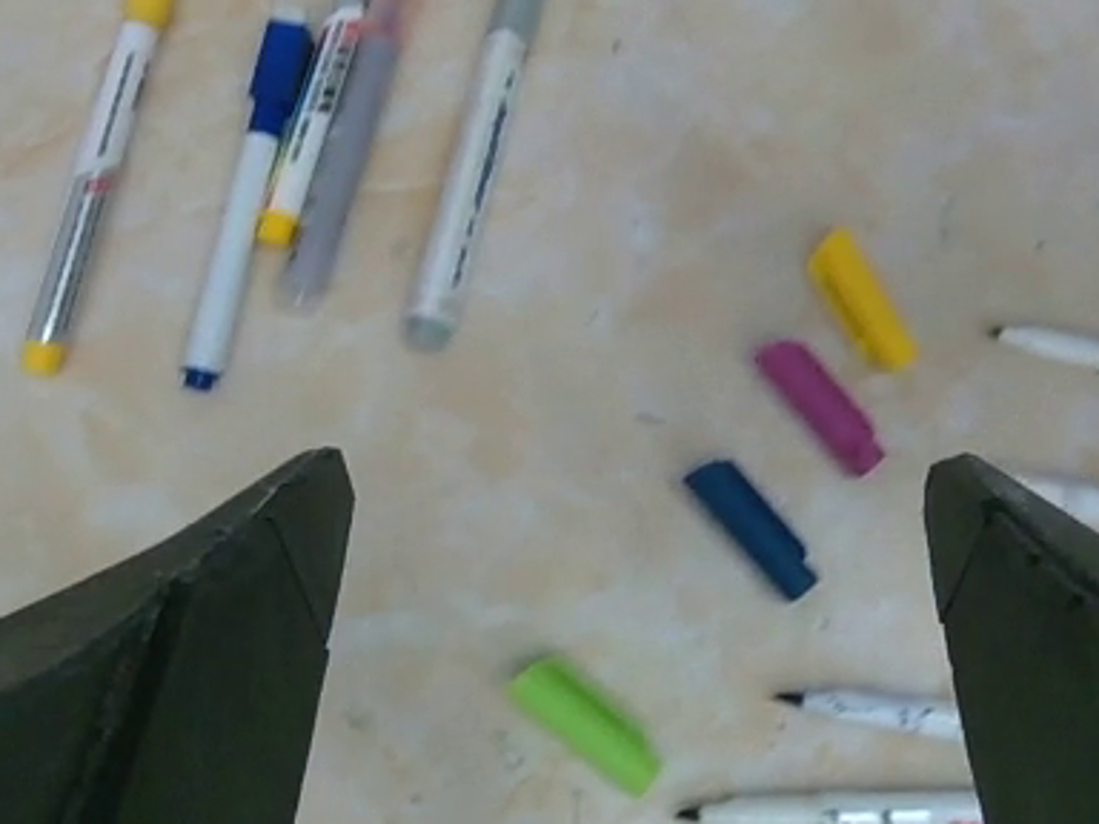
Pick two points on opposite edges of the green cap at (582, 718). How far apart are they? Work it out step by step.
Actual size ≈ 4.1 cm
Endpoints: (523, 669), (653, 777)
Size in pixels = √((653 - 523)² + (777 - 669)²) = 169 px
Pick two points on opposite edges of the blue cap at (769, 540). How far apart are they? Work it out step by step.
Actual size ≈ 4.1 cm
Endpoints: (703, 467), (812, 589)
Size in pixels = √((812 - 703)² + (589 - 467)²) = 164 px
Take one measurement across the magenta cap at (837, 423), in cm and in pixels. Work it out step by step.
Actual size ≈ 4.2 cm
Endpoints: (771, 345), (875, 467)
Size in pixels = √((875 - 771)² + (467 - 345)²) = 160 px
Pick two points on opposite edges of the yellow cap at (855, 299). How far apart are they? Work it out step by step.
Actual size ≈ 4.2 cm
Endpoints: (820, 237), (897, 371)
Size in pixels = √((897 - 820)² + (371 - 237)²) = 155 px
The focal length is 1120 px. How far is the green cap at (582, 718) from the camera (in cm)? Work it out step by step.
Depth = focal length × actual size / size in pixels = 1120 × 4.1 / 169 = 27.2 cm
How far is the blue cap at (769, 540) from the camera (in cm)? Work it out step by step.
Depth = focal length × actual size / size in pixels = 1120 × 4.1 / 164 = 28.0 cm
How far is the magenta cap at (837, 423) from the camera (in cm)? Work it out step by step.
Depth = focal length × actual size / size in pixels = 1120 × 4.2 / 160 = 29.4 cm
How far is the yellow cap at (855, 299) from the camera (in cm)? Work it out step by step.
Depth = focal length × actual size / size in pixels = 1120 × 4.2 / 155 = 30.3 cm
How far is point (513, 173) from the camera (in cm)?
31.5
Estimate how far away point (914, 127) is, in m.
0.327
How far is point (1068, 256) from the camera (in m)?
0.320
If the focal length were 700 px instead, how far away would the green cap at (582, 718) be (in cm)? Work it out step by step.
Depth = focal length × actual size / size in pixels = 700 × 4.1 / 169 = 17.0 cm
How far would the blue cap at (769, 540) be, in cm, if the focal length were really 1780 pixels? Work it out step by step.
Depth = focal length × actual size / size in pixels = 1780 × 4.1 / 164 = 44.5 cm
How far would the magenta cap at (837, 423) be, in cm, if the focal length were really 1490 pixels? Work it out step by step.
Depth = focal length × actual size / size in pixels = 1490 × 4.2 / 160 = 39.1 cm
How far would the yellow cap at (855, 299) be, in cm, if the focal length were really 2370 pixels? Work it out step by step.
Depth = focal length × actual size / size in pixels = 2370 × 4.2 / 155 = 64.2 cm
